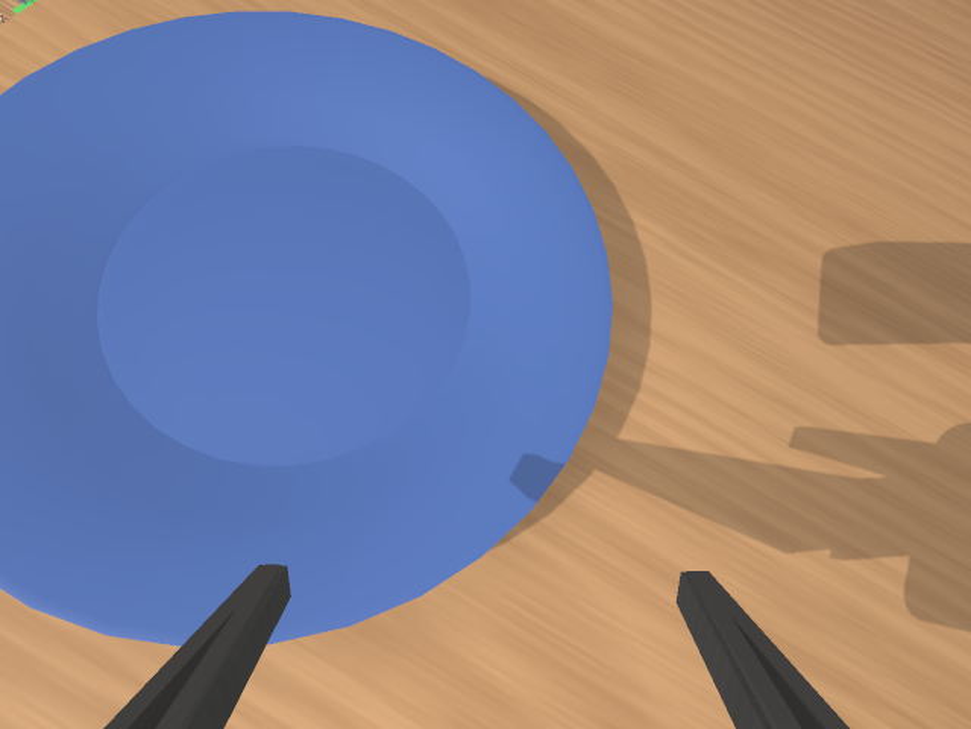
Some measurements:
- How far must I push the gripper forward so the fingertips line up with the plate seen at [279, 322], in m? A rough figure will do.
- I'd say 0.09 meters.
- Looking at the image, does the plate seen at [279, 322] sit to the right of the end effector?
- Nope.
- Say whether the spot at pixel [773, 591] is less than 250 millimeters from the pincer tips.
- Yep.
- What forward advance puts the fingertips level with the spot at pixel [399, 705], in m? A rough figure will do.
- Still 0.03 meters.
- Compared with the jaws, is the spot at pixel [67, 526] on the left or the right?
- Left!
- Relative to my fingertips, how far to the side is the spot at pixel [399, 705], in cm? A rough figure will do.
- Approximately 2 centimeters left.
